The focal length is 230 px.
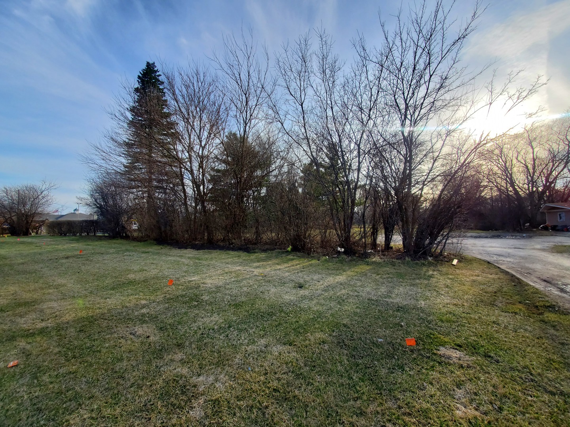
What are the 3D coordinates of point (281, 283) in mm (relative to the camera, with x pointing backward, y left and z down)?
(-4098, 66, 1222)

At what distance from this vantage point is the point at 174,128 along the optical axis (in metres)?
10.0

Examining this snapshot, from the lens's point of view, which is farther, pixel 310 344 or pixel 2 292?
pixel 2 292

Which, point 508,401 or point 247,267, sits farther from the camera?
point 247,267

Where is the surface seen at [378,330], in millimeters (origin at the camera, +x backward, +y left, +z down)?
(-2293, -916, 1148)

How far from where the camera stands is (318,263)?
583 centimetres

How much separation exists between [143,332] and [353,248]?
5610 mm

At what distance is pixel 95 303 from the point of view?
10.3 ft

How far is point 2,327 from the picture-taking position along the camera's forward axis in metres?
2.48

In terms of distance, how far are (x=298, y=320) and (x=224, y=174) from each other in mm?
8245

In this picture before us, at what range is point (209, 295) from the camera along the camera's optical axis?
3.43 metres

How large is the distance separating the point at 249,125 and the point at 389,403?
31.8 ft

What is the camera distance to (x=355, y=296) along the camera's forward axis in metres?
3.33

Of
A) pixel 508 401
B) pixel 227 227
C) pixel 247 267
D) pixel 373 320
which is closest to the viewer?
pixel 508 401

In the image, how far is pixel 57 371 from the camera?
5.71ft

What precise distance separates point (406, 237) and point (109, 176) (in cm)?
1395

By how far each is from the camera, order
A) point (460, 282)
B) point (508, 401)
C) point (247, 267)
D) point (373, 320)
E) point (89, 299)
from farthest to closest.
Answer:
point (247, 267) > point (460, 282) > point (89, 299) > point (373, 320) > point (508, 401)

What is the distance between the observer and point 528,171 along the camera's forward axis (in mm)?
18781

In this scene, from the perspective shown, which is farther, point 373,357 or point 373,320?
point 373,320

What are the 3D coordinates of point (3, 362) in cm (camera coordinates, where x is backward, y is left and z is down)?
(-186, 223, 118)

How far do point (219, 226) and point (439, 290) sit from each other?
821 centimetres

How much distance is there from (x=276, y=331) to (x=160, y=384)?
1052mm

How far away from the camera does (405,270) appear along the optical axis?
4.92 meters
